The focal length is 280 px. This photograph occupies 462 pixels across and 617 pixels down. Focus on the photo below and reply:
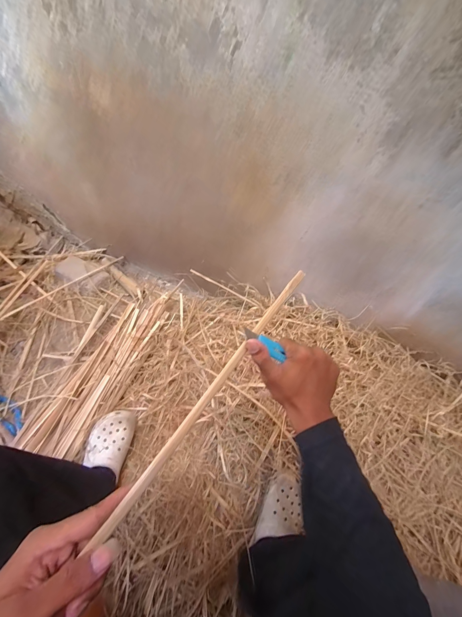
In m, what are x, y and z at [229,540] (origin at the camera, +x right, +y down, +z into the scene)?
(-0.002, 0.542, 0.652)

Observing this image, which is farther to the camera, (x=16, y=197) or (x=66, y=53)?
(x=16, y=197)

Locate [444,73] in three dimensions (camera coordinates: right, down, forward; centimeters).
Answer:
(32.9, -36.1, 42.9)

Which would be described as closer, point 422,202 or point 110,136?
point 422,202

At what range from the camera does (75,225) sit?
3.850 feet

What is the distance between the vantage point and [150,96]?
64.7 centimetres

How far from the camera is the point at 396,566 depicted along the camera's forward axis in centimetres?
26.7

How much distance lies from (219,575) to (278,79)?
1.040m

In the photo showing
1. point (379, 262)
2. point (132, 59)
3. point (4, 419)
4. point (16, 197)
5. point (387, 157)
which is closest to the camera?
point (387, 157)

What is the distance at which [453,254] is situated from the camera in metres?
0.631

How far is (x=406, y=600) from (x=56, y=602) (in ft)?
0.955

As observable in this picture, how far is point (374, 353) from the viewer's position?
850 millimetres

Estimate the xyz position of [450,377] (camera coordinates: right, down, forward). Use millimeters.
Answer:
(681, 215, 866)

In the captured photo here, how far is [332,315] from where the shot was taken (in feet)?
2.987

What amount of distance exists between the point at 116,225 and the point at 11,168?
1.451ft

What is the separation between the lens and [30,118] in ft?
2.799

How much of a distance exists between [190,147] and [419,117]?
0.488 m

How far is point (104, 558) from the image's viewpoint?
0.688ft

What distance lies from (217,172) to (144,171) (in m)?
0.247

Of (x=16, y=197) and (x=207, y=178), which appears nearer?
(x=207, y=178)

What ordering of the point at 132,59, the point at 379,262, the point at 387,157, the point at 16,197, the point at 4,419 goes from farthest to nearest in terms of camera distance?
the point at 16,197 → the point at 4,419 → the point at 379,262 → the point at 132,59 → the point at 387,157

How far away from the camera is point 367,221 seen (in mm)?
659

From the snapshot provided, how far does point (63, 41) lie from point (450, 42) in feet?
2.514
